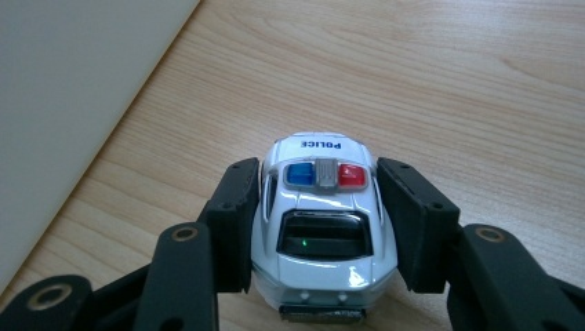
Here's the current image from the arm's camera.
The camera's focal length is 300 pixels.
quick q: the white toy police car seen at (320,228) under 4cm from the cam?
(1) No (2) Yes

(1) No

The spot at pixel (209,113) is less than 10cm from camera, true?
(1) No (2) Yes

(1) No

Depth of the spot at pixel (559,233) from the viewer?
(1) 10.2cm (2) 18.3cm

(1) 10.2cm

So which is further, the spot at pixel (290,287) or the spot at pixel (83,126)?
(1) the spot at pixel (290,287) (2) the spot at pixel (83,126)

(2) the spot at pixel (83,126)

